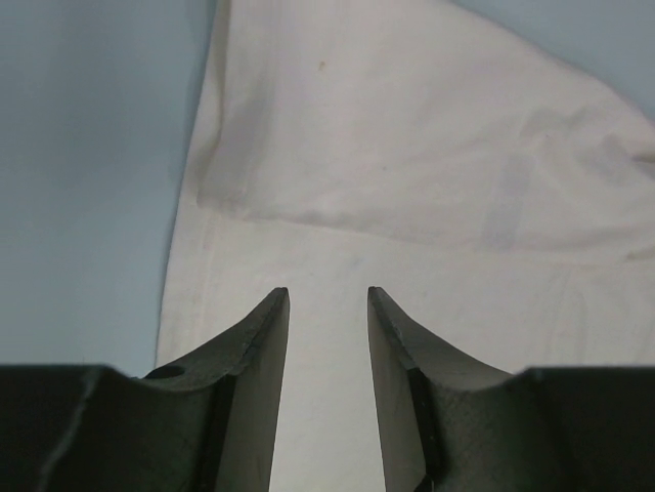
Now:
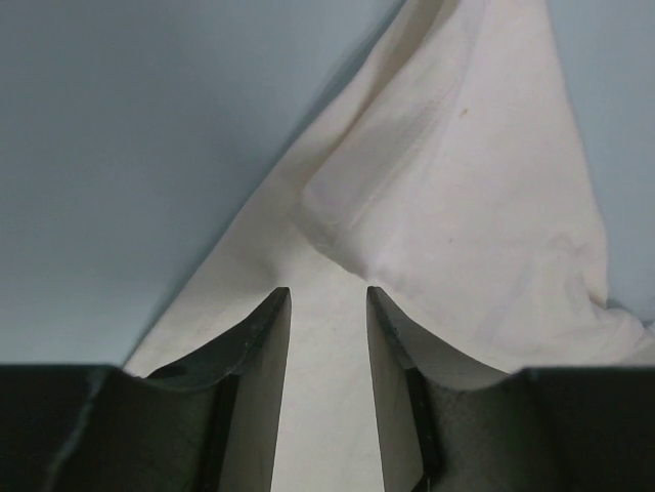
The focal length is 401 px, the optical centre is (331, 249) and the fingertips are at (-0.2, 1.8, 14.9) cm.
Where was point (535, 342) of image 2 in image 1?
[584, 228]
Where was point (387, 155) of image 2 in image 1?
[251, 132]
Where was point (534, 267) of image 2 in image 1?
[524, 154]
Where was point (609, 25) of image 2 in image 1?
out of view
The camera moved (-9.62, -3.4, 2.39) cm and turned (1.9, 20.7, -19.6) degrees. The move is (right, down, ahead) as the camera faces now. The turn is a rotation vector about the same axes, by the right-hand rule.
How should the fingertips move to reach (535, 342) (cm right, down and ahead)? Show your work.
Same point in image 1: (584, 228)
Lens distortion: small
Corrected for the turn = (584, 228) rotated by (-1.9, -20.7, 19.6) degrees = (407, 295)
Disparity in x = 407 - 535 = -128 px
Pixels from centre = 407 - 331 = 76 px
Depth = (focal length * move right - pixels from centre * move ahead) / disparity = (401 * (-9.62) - 76 * 2.39) / (-128) = (-3857.62 - 181.64) / (-128) = -4039.26 / (-128) = 31.6 cm
Right of the camera ~ 16.3 cm
Down from the camera ~ 7.4 cm
From the fingertips = (right, down, depth) - fingertips = (16.3, 7.4, 31.6) - (-0.2, 1.8, 14.9) = (16.5, 5.6, 16.7) cm
Between the fingers? no
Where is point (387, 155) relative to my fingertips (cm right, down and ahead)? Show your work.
Same point in image 1: (251, 132)
Lens distortion: small
Corrected for the turn = (251, 132) rotated by (-1.9, -20.7, 19.6) degrees = (137, 83)
Disparity in x = 137 - 387 = -250 px
Pixels from centre = 137 - 331 = -194 px
Depth = (focal length * move right - pixels from centre * move ahead) / disparity = (401 * (-9.62) - (-194) * 2.39) / (-250) = (-3857.62 - (-463.66)) / (-250) = -3393.96 / (-250) = 13.6 cm
Right of the camera = (x - centre x) * depth / focal length = (387 - 331) * 13.6 / 401 = 1.9 cm
Down from the camera = (y - centre y) * depth / focal length = (155 - 249) * 13.6 / 401 = -3.2 cm
From the fingertips = (right, down, depth) - fingertips = (1.9, -3.2, 13.6) - (-0.2, 1.8, 14.9) = (2.1, -5.0, -1.3) cm
Between the fingers? no
